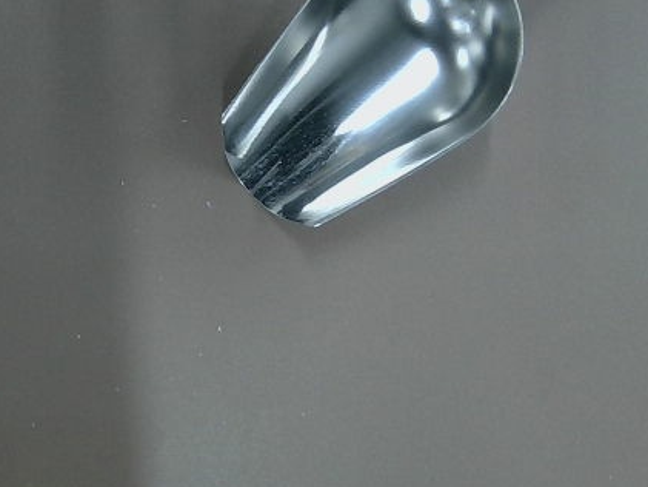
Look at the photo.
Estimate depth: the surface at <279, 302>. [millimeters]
361 millimeters.
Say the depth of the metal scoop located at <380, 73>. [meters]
Somewhere near 0.336 meters.
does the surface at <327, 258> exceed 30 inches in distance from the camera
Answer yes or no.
No.
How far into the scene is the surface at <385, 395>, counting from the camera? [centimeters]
Roughly 37.1 centimeters.
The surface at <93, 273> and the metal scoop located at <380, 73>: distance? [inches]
Roughly 6.7 inches in a straight line.
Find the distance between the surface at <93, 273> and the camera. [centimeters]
The camera is 34.9 centimeters from the surface at <93, 273>.
